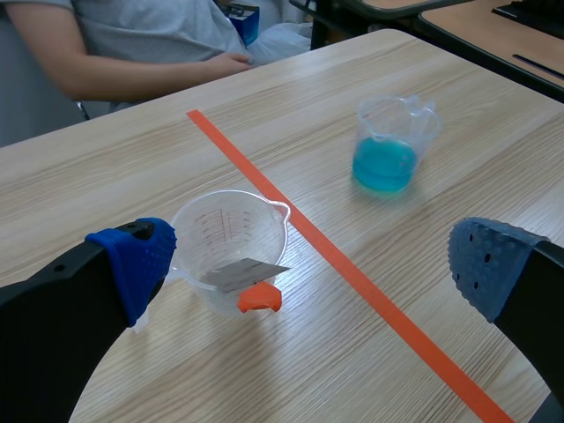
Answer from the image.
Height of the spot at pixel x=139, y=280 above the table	21.5cm.
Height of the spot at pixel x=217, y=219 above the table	6.1cm.
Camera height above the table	30.1cm.
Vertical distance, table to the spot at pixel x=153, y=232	22.1cm.
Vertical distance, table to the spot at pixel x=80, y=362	22.1cm.
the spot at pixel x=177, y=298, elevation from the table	0.0cm.
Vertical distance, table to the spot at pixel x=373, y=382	0.0cm.
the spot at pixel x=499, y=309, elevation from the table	22.1cm.
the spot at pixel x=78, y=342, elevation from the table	22.5cm.
